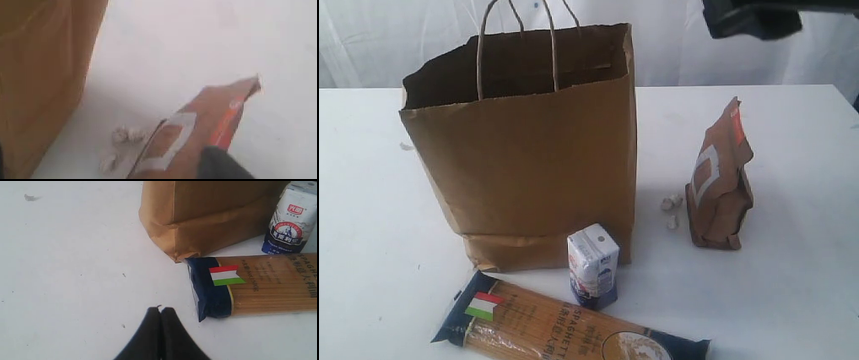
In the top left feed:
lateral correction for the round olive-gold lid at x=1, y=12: left
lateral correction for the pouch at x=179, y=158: right
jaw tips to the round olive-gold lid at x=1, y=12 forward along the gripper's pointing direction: 26.2 cm
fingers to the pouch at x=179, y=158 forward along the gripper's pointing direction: 21.1 cm
